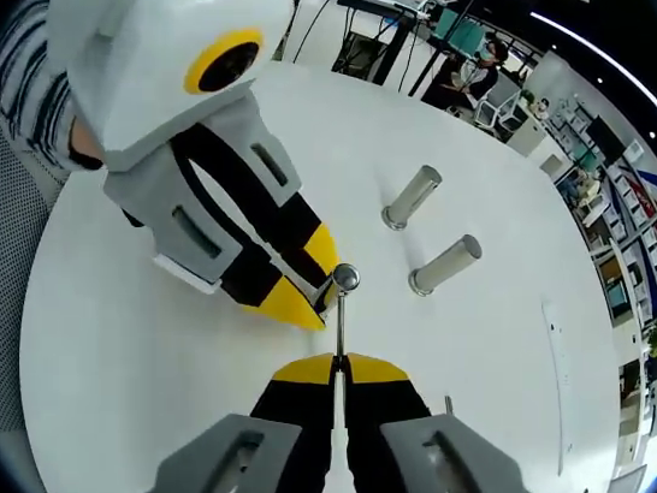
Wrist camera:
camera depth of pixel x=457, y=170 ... 338 mm.
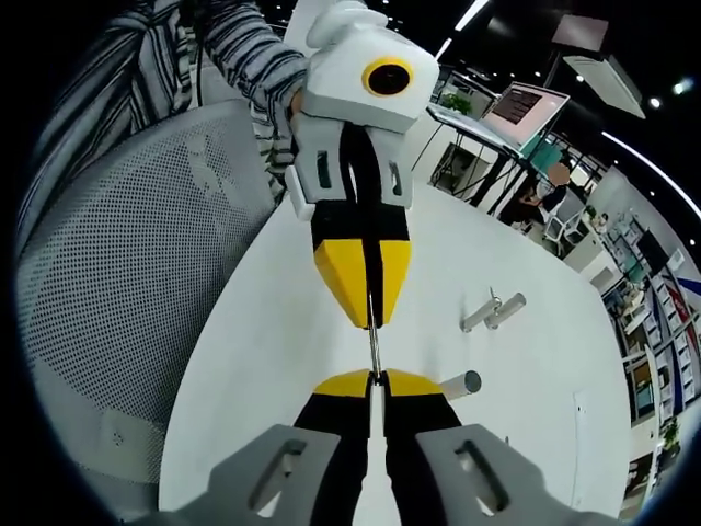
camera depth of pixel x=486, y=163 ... 1655 mm.
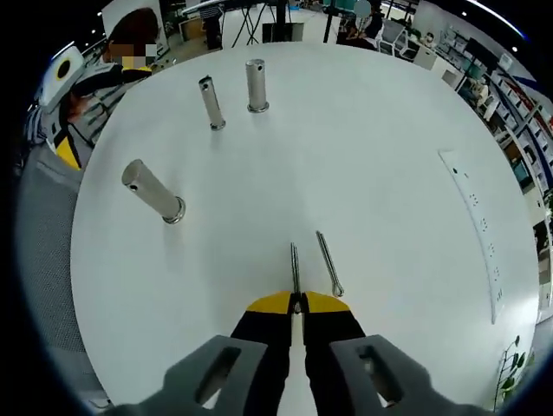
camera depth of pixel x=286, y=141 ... 183 mm.
